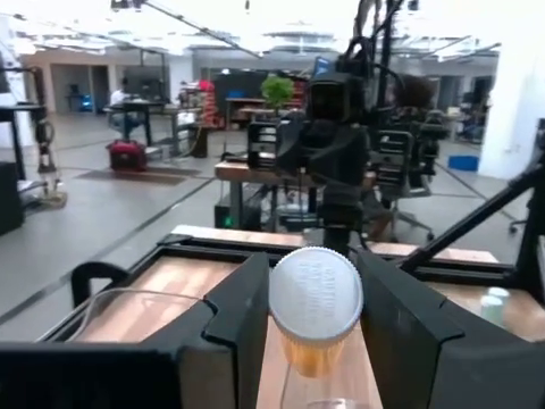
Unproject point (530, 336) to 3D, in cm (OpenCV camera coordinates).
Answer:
(39.4, 20.2, 54.2)

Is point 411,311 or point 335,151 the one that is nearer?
point 411,311

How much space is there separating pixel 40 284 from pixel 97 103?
11.830 feet

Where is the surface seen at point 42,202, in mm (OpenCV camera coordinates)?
(-2216, -16, 3588)

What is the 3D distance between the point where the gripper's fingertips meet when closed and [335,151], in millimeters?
304

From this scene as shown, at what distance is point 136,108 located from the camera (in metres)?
4.849

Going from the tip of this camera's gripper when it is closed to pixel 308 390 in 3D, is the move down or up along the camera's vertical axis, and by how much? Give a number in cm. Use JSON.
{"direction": "down", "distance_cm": 20.3}

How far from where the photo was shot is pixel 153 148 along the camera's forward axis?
5.182m

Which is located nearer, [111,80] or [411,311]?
[411,311]

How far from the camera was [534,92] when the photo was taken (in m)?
3.825

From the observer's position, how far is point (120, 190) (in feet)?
13.555

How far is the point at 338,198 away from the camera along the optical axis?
2.235 ft

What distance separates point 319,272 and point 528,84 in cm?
478.1

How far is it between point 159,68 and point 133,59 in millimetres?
396

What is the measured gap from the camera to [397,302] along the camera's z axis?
7.2 centimetres

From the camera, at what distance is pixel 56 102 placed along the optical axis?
16.655ft

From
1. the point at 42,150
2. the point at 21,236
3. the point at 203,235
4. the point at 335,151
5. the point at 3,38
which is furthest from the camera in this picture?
the point at 3,38

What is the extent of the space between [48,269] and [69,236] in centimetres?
54.7

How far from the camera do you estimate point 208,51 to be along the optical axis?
4.833m

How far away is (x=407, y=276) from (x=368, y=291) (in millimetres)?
10

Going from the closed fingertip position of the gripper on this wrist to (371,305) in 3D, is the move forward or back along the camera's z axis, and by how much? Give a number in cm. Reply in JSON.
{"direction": "back", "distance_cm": 2.2}

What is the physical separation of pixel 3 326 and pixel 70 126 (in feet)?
13.410

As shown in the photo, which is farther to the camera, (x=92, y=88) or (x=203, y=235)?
(x=92, y=88)

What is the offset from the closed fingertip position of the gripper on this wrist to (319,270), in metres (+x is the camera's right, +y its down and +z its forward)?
(-0.001, -0.002, -0.011)

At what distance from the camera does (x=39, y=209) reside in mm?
3488

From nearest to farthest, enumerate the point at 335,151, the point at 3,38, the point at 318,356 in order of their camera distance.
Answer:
the point at 318,356, the point at 335,151, the point at 3,38

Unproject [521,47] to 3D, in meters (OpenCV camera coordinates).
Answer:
(2.656, -1.675, 3.811)
